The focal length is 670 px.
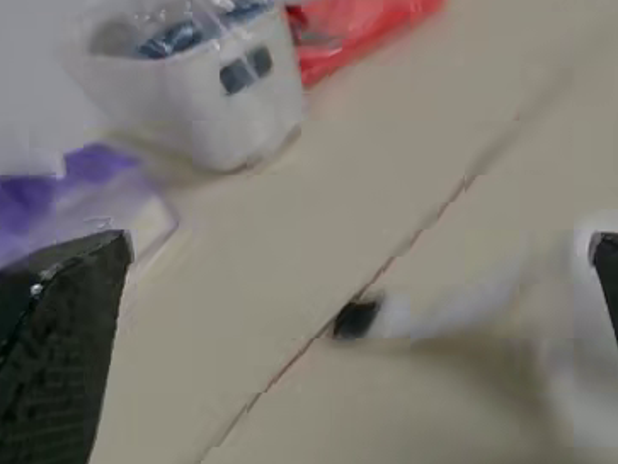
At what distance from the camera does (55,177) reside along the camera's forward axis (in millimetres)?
414

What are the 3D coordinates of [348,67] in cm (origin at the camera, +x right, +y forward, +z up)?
(3.2, 54.1, 13.5)

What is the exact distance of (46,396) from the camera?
0.07 m

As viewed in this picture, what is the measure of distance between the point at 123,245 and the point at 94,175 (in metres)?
0.32

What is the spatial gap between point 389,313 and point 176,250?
0.529ft

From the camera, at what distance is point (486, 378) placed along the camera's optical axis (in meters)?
0.22

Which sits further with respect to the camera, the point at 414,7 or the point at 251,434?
the point at 414,7

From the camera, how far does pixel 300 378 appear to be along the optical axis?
0.26 metres

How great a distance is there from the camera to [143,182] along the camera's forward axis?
408 millimetres

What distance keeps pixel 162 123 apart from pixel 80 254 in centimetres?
40.7

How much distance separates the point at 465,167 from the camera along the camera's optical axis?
34.3 cm

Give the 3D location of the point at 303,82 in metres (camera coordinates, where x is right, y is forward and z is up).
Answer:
(-0.004, 0.528, 0.119)

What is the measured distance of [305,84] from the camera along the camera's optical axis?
0.53 meters

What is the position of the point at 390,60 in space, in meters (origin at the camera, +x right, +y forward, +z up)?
(0.064, 0.519, 0.135)

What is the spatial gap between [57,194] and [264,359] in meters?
0.20

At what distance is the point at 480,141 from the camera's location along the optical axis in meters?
0.36

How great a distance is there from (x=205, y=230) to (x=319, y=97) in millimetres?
166

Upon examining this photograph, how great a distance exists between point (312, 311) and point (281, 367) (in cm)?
3.3

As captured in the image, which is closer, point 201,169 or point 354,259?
point 354,259

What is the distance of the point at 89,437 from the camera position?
8.3 centimetres
